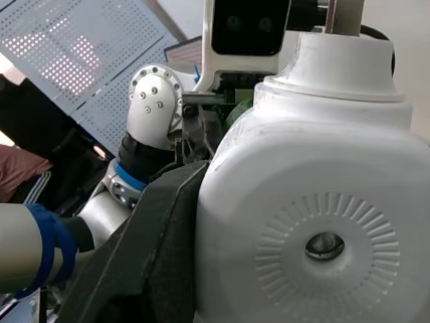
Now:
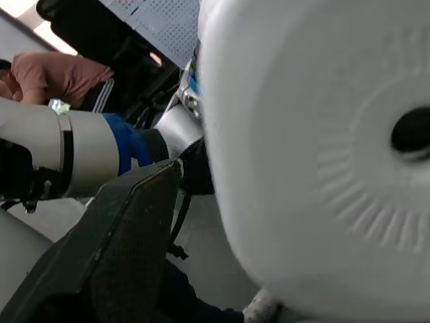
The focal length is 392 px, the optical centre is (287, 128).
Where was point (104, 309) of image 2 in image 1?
on the gripper
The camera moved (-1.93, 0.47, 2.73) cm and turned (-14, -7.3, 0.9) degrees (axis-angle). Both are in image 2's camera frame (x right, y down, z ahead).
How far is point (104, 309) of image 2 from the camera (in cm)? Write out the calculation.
In image 1: it moves with the camera, so can't triangulate
Depth: about 6.3 cm
